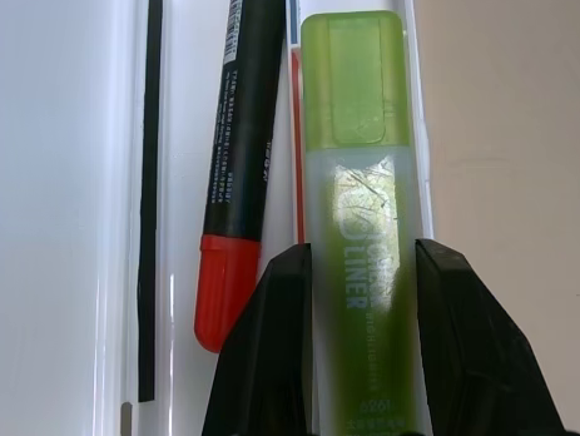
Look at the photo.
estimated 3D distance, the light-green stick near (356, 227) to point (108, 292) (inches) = 3
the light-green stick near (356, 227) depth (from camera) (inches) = 5
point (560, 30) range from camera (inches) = 6
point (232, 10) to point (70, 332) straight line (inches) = 4
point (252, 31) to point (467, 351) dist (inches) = 4
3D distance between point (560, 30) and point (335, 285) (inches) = 4
